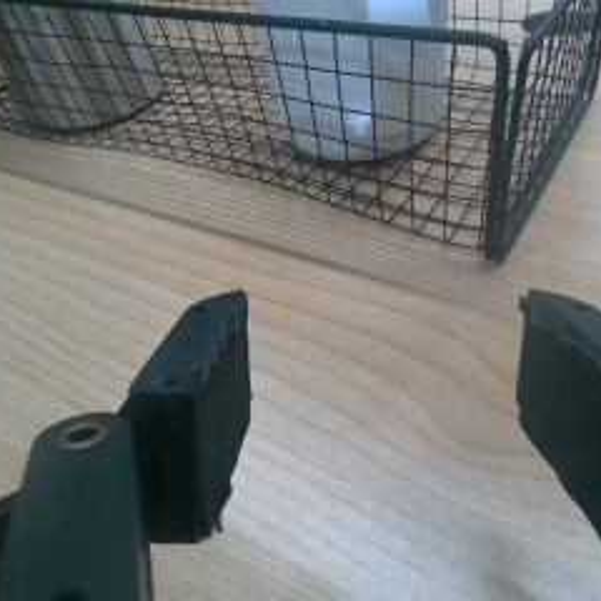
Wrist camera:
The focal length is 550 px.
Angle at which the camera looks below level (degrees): 43 degrees
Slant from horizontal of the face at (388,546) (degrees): 0 degrees
